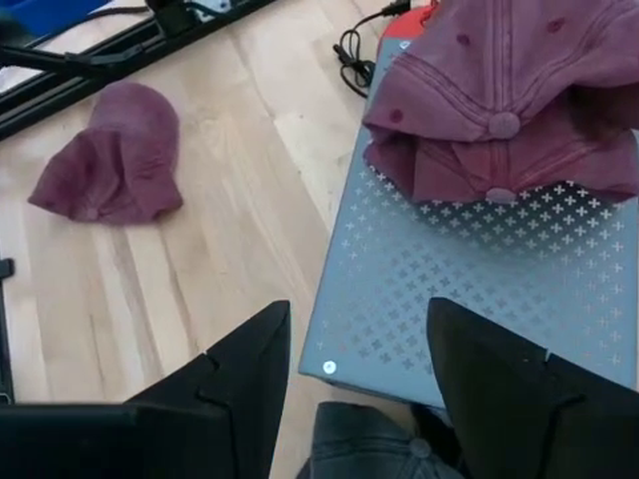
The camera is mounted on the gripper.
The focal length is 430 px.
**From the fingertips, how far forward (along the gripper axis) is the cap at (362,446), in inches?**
~7.3 in.

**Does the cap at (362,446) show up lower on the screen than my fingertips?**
Yes.

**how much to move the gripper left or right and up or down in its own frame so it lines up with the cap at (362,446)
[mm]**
Right: 28 mm, then down: 234 mm.

